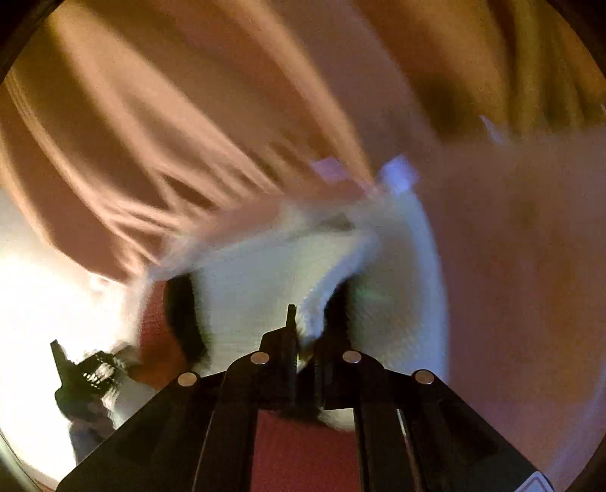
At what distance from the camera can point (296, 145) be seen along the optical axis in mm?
256

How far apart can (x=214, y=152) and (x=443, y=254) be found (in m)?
0.280

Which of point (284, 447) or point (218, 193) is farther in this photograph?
point (218, 193)

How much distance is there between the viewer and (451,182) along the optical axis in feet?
0.560

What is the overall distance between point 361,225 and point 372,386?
144 millimetres

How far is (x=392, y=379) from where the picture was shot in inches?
2.85

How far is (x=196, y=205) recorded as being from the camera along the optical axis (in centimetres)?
34.8

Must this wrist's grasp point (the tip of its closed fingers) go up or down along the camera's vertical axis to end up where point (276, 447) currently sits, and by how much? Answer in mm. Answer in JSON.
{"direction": "down", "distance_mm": 78}

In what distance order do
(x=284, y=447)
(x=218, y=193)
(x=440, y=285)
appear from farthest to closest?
(x=218, y=193) → (x=440, y=285) → (x=284, y=447)

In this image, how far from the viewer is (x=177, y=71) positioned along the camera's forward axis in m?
0.177

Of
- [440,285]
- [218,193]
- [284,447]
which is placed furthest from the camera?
[218,193]

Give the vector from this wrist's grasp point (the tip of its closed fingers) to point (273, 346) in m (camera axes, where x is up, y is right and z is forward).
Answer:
(-0.007, -0.014, -0.031)

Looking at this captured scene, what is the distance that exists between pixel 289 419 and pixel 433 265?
0.455ft

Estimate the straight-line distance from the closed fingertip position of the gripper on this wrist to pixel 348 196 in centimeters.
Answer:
13.5

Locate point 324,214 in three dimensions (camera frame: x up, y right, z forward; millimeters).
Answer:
(33, 20, 218)

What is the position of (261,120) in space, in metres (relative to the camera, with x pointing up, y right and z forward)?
(0.147, -0.047, 0.234)

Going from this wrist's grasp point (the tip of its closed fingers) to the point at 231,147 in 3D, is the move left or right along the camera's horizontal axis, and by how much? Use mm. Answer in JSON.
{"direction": "left", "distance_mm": 90}

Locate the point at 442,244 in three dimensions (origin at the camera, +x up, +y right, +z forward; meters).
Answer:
(0.004, 0.104, 0.152)

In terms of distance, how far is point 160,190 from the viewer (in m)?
0.320

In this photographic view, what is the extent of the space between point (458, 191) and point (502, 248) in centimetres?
6.6

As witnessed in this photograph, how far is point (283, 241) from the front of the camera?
0.719 feet

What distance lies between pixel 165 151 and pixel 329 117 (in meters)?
0.225

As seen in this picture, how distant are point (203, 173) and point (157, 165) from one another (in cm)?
7.6

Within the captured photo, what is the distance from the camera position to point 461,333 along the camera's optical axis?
11.4cm

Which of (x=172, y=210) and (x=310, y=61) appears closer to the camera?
(x=310, y=61)

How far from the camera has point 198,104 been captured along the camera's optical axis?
0.212 metres

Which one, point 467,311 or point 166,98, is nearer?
point 467,311
